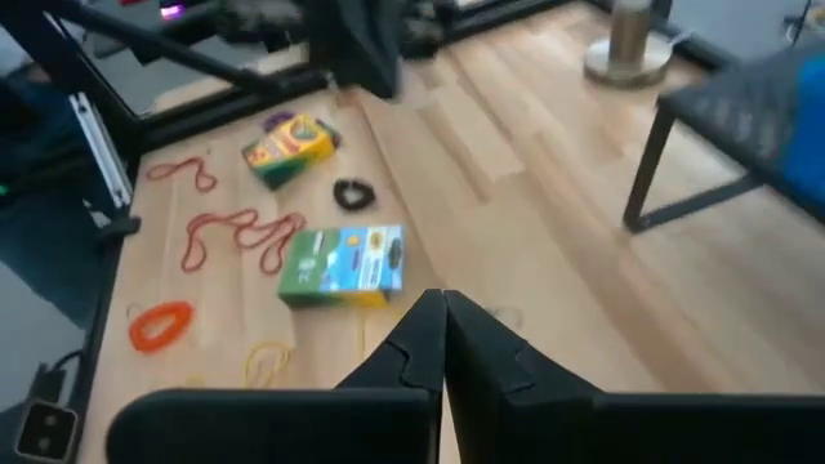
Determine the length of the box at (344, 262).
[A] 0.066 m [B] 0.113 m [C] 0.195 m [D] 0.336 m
B
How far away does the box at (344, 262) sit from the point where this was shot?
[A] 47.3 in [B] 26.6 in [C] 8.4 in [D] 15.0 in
D
